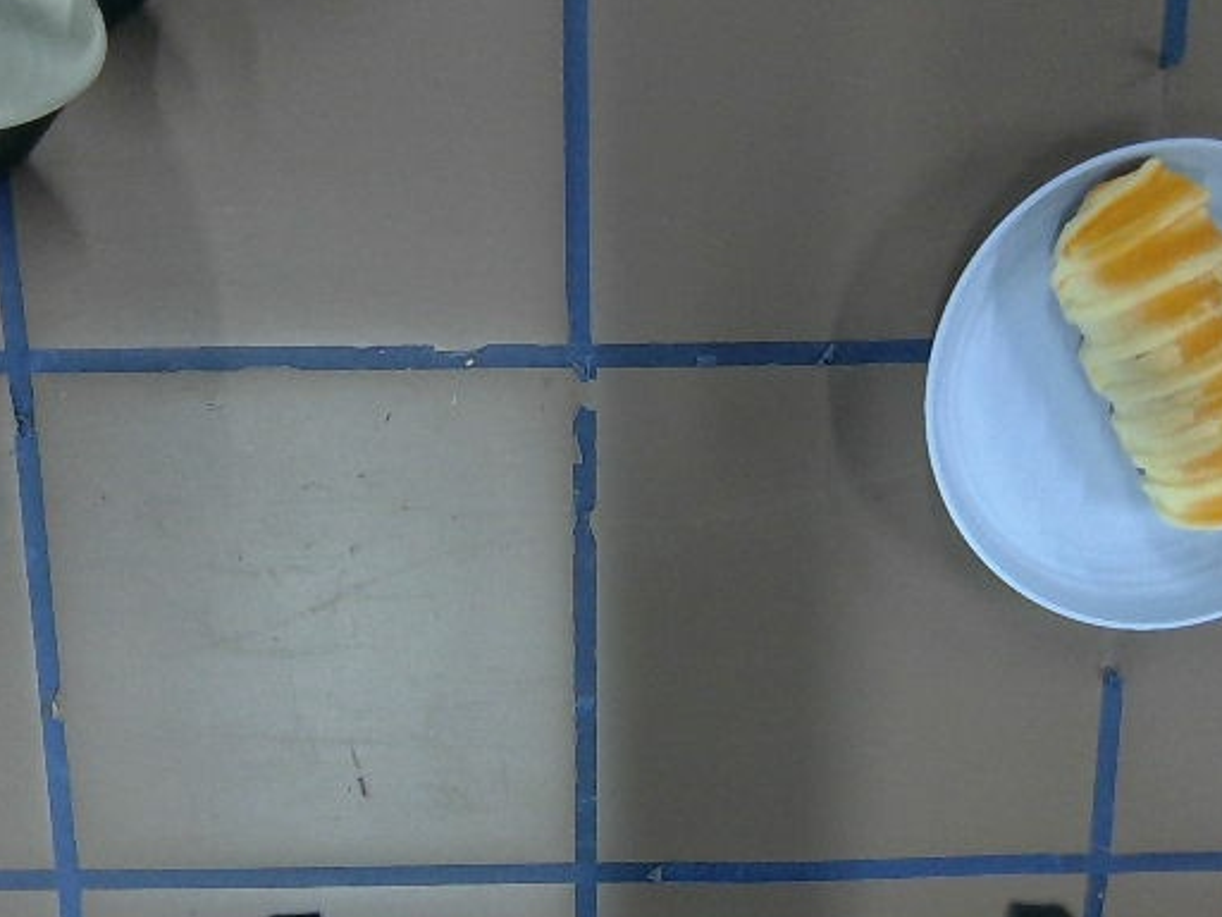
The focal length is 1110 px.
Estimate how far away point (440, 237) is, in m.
0.47
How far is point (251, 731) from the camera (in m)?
0.51
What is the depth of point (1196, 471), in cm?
44.4
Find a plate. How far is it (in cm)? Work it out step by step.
Pixel: (1037, 481)
Opposite edges: (1126, 146), (1126, 626)
Span in the image = 626 - 146 = 480 px
Physical span ≈ 19.9 cm
Distance from the camera = focal length * physical span / span in the image = 1110 * 19.9 / 480 = 46.0 cm
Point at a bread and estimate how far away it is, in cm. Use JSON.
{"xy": [1149, 278], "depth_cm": 42.6}
